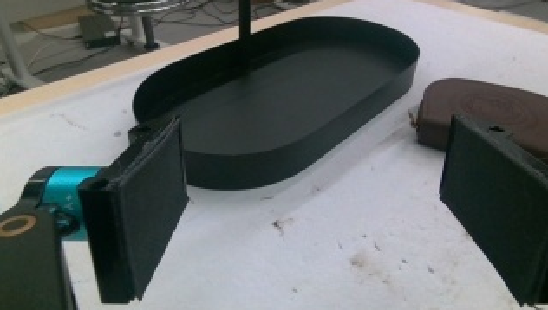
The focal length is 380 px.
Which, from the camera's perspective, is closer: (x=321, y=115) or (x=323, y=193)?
(x=323, y=193)

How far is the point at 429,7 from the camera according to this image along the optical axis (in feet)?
1.87

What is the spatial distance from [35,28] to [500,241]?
253.4 centimetres

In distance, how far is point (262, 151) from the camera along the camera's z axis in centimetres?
23.6

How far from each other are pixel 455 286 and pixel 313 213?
8.7 cm

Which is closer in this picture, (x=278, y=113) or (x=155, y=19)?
(x=278, y=113)

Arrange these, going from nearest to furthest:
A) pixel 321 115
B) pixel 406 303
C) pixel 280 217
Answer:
pixel 406 303
pixel 280 217
pixel 321 115

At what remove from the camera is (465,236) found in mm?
223

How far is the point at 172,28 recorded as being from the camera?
218.1 centimetres

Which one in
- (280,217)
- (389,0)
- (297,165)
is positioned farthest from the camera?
(389,0)

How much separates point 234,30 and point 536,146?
15.32 inches

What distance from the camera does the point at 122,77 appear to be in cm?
37.6

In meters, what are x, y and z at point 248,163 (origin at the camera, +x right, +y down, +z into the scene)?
(-0.016, 0.005, 0.239)

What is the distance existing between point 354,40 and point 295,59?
0.08m

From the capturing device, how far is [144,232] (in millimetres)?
78

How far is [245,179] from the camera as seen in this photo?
0.25m

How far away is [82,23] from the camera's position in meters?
2.09

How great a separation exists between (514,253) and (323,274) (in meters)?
0.13

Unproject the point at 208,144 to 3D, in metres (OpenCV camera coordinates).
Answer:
(-0.049, -0.008, 0.288)

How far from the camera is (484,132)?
3.58 inches

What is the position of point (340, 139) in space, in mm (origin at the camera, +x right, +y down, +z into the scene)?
(52, -12, 290)

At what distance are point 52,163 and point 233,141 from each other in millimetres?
130

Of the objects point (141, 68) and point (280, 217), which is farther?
point (141, 68)
